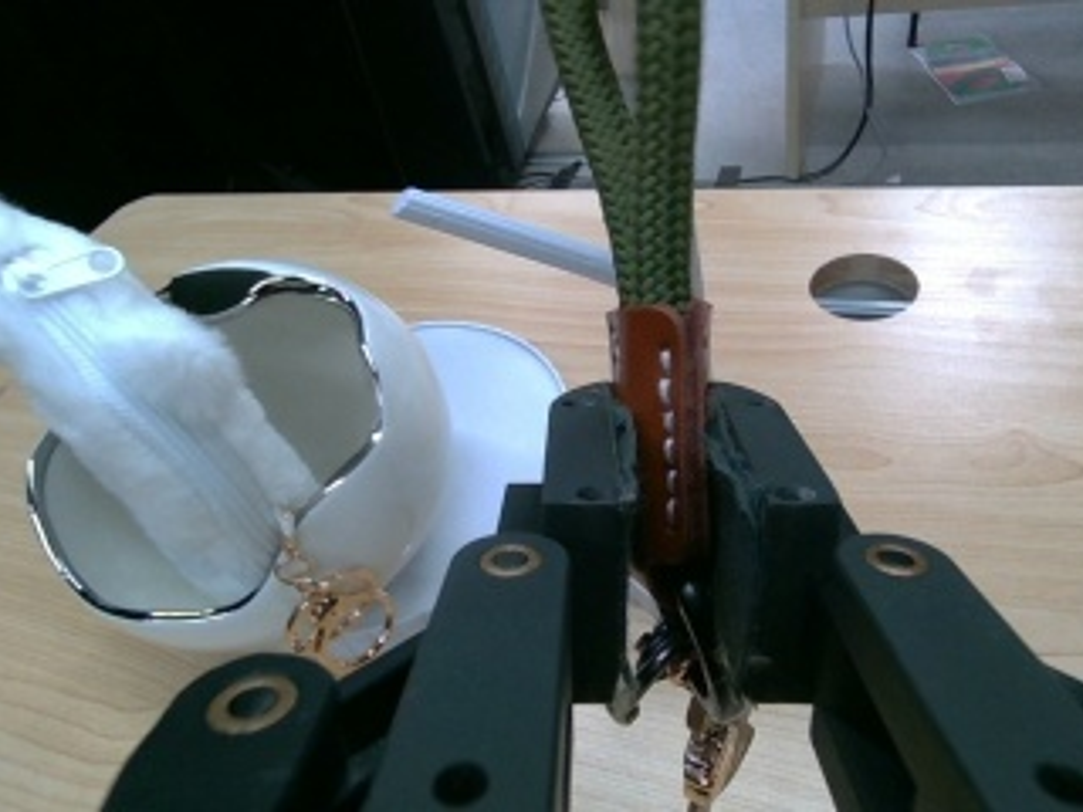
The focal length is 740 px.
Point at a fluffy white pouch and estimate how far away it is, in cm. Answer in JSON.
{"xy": [130, 377], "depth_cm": 16.5}
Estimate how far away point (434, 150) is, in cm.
138.7
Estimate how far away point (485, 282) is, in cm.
41.2
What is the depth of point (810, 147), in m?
1.581
